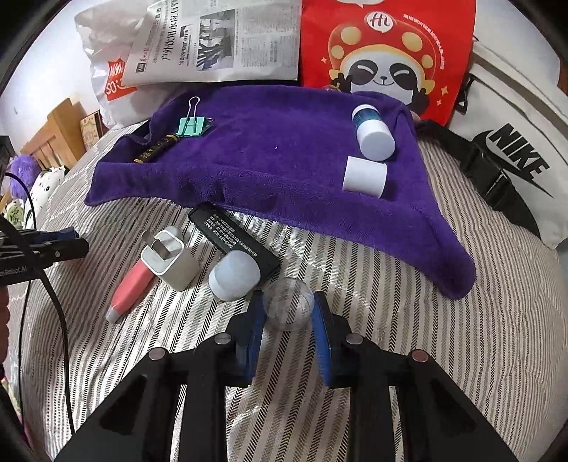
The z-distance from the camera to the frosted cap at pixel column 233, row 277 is 110 mm.
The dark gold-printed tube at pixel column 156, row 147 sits 210 mm from the camera.
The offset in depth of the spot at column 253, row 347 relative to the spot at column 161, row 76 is -128 mm.
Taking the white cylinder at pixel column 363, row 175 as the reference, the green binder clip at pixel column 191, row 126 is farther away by 82 mm.
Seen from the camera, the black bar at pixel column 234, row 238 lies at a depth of 139 mm.
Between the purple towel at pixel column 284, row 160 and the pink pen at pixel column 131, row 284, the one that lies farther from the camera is the purple towel.
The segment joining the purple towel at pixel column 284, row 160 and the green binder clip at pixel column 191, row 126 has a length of 139 mm.
